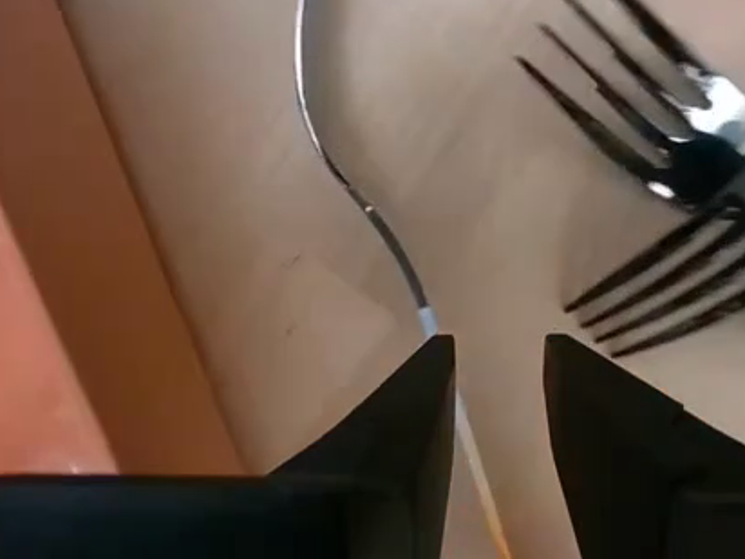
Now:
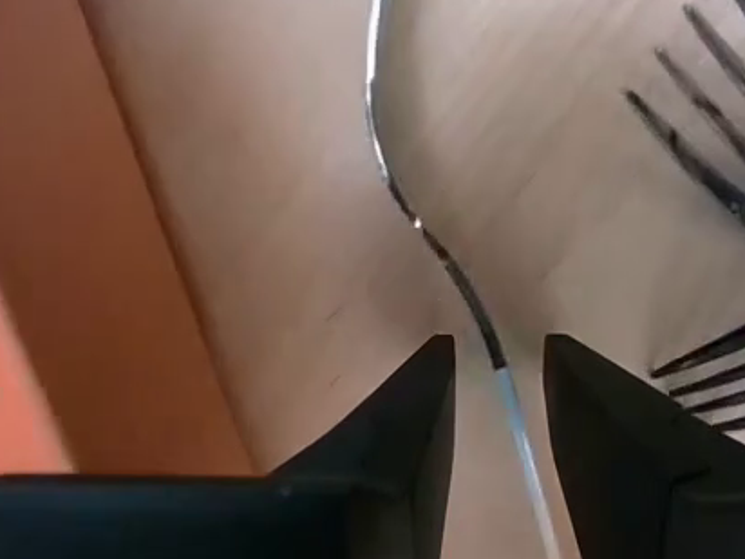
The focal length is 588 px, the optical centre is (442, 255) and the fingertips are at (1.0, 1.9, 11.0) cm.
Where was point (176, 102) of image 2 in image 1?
[138, 82]
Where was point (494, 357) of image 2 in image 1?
[418, 298]
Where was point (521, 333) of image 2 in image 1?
[445, 277]
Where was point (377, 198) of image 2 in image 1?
[314, 166]
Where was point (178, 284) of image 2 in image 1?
[145, 244]
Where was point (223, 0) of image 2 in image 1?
out of view
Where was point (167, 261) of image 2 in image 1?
[135, 223]
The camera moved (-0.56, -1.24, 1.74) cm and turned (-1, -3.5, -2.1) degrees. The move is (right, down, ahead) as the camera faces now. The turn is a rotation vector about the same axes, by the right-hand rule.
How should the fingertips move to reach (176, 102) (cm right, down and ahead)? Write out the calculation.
Same point in image 1: (138, 82)
Lens distortion: small
Corrected for the turn = (138, 82) rotated by (1, 3.5, 2.1) degrees = (187, 66)
Shift in y = 66 - 102 = -36 px
Pixels from centre = 66 - 255 = -189 px
Depth = (focal length * move down - pixels from centre * move ahead) / shift = (588 * (-1.24) - (-189) * 1.74) / (-36) = (-729.12 - (-328.86)) / (-36) = -400.26 / (-36) = 11.1 cm
Right of the camera = (x - centre x) * depth / focal length = (176 - 442) * 11.1 / 588 = -5.0 cm
Down from the camera = (y - centre y) * depth / focal length = (102 - 255) * 11.1 / 588 = -2.9 cm
Offset = (right, down, depth) - fingertips = (-5.0, -2.9, 11.1) - (1.0, 1.9, 11.0) = (-6.0, -4.8, 0.1) cm
Between the fingers? no
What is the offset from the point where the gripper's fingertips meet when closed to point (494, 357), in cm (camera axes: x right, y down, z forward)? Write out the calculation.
Same point in image 1: (418, 298)
Lens distortion: small
Corrected for the turn = (418, 298) rotated by (1, 3.5, 2.1) degrees = (453, 287)
Shift in y = 287 - 357 = -70 px
Pixels from centre = 287 - 255 = 32 px
Depth = (focal length * move down - pixels from centre * move ahead) / shift = (588 * (-1.24) - 32 * 1.74) / (-70) = (-729.12 - 55.68) / (-70) = -784.8 / (-70) = 11.2 cm
Right of the camera = (x - centre x) * depth / focal length = (494 - 442) * 11.2 / 588 = 1.0 cm
Down from the camera = (y - centre y) * depth / focal length = (357 - 255) * 11.2 / 588 = 1.9 cm
Offset = (right, down, depth) - fingertips = (1.0, 1.9, 11.2) - (1.0, 1.9, 11.0) = (0.0, 0.0, 0.2) cm
Between the fingers? yes
